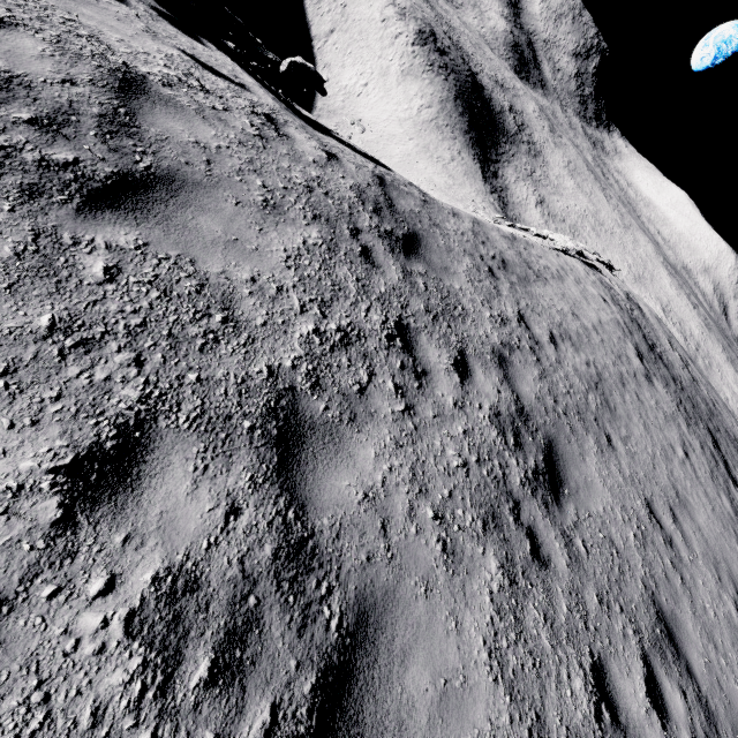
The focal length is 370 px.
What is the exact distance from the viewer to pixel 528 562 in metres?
3.87

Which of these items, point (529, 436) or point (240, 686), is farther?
point (529, 436)

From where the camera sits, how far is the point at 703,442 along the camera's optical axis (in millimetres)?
12289

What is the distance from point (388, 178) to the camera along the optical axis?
7.47 meters

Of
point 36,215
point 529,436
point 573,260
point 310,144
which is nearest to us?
point 36,215

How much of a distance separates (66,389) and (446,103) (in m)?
80.4

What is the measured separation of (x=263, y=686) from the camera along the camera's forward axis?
201cm

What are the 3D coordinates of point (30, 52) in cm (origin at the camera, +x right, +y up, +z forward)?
(-299, 280, 326)

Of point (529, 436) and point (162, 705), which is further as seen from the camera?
point (529, 436)

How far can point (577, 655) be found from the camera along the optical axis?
361 cm

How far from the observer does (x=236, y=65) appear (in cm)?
745

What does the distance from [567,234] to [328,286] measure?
8989 centimetres

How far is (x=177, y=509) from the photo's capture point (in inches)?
86.0

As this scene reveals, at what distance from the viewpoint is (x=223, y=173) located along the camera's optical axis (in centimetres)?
406

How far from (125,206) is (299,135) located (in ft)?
12.5

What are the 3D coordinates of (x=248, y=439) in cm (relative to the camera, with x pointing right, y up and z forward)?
(-87, -51, 267)

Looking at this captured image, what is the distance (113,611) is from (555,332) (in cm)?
885

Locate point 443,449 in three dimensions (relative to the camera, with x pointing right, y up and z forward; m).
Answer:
(0.80, -0.86, 3.95)

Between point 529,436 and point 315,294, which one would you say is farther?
point 529,436

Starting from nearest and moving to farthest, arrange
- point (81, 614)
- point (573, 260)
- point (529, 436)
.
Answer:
point (81, 614) → point (529, 436) → point (573, 260)

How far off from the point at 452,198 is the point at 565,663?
5560cm

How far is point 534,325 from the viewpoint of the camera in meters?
7.82

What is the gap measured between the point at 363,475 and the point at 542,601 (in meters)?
2.35
